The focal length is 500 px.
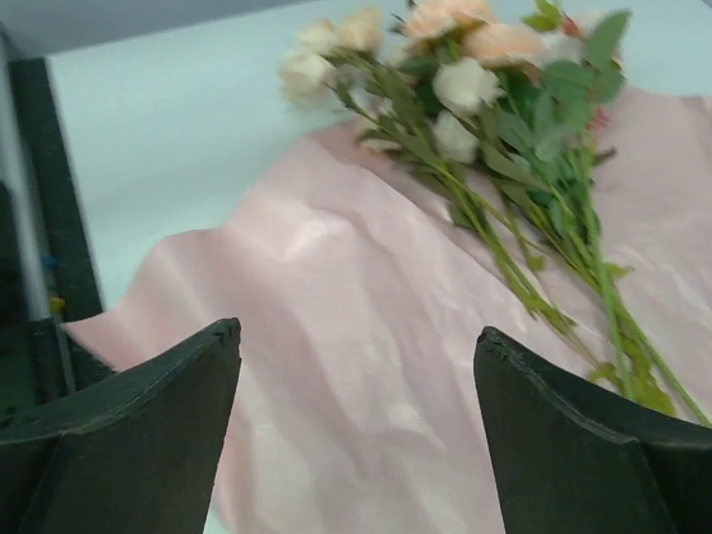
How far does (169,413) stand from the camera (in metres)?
0.097

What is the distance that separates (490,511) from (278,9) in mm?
504

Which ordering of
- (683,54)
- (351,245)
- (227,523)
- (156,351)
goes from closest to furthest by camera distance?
(227,523)
(156,351)
(351,245)
(683,54)

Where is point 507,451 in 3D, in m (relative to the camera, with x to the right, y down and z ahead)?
(0.035, 0.043, 0.114)

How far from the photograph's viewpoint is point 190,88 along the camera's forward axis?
0.460m

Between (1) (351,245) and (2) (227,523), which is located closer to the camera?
(2) (227,523)

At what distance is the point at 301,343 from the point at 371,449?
81mm

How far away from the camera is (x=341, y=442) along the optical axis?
0.957 feet

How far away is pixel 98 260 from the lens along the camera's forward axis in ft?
1.191

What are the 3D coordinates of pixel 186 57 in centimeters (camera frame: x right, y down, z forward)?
(-16.2, -20.1, 48.2)

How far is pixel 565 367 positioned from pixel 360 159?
222 millimetres

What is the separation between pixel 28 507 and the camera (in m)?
0.058

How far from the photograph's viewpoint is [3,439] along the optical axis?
5.9 centimetres

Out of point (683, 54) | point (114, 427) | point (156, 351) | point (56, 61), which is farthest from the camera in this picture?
point (683, 54)

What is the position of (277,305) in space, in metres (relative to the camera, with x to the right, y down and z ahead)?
(-0.054, 0.026, 0.343)

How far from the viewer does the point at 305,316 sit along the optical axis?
0.339 meters

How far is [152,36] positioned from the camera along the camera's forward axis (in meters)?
0.496

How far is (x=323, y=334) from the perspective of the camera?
0.332m

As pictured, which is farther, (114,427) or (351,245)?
(351,245)

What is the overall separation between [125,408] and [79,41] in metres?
0.574

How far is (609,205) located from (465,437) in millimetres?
234

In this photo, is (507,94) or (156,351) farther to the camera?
(507,94)

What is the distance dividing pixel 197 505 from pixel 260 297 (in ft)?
0.774
